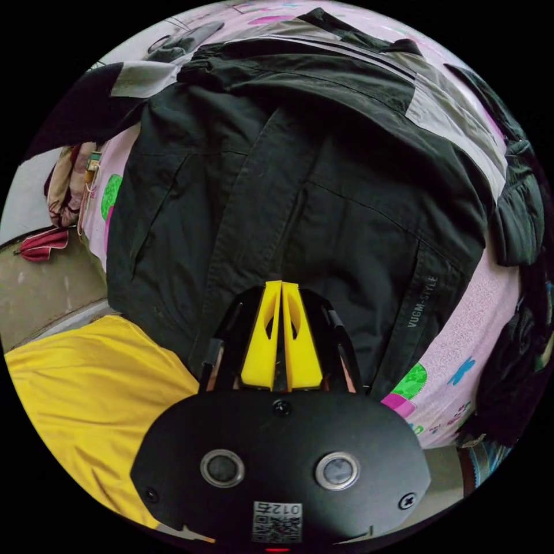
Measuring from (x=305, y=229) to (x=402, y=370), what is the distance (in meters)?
0.25

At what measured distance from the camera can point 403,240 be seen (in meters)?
0.15

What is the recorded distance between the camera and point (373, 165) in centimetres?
13.9

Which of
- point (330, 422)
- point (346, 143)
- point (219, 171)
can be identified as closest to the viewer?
point (330, 422)

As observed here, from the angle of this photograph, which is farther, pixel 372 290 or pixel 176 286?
pixel 176 286

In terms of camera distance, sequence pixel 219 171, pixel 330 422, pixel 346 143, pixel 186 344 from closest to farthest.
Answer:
pixel 330 422 < pixel 346 143 < pixel 219 171 < pixel 186 344

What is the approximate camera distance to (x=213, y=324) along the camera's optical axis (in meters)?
0.26

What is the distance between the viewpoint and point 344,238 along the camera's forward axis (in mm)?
167

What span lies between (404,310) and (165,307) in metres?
0.41

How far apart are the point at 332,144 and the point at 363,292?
0.598 feet

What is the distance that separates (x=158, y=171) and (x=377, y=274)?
39.3cm

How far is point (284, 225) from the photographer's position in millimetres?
179

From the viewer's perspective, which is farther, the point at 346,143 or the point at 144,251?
the point at 144,251

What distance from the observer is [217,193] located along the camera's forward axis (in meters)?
0.18

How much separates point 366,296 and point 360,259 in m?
0.05

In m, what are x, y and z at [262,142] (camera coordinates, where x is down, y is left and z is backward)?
(-0.174, 0.020, -0.154)

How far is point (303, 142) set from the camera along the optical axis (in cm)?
14.9

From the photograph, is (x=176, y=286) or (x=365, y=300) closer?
(x=365, y=300)

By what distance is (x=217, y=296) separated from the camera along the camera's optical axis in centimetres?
23.3

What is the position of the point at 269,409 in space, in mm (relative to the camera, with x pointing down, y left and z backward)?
(42, 3, -43)

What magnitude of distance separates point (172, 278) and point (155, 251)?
0.225 ft

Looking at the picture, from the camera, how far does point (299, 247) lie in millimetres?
183

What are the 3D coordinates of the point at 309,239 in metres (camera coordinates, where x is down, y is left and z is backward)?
(-0.050, -0.035, -0.177)
